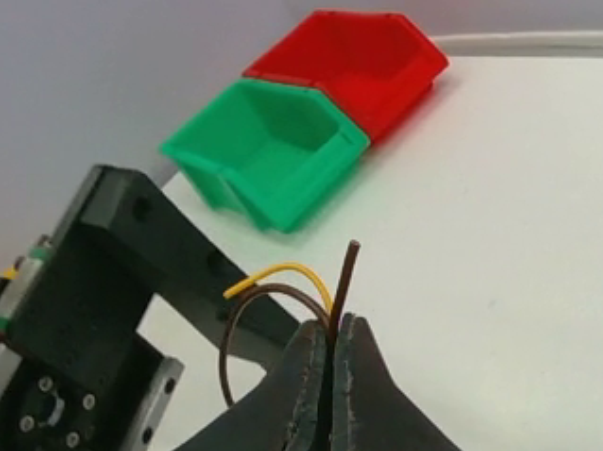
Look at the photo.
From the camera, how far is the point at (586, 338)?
The camera is 44.8 cm from the point at (586, 338).
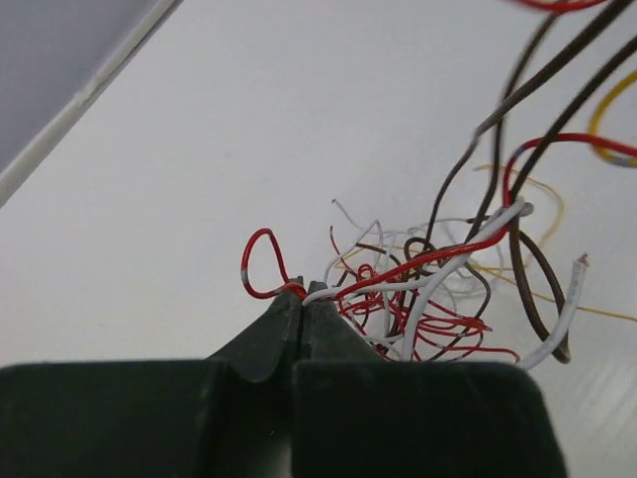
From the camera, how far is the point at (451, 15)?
The camera is 33.8 cm from the point at (451, 15).
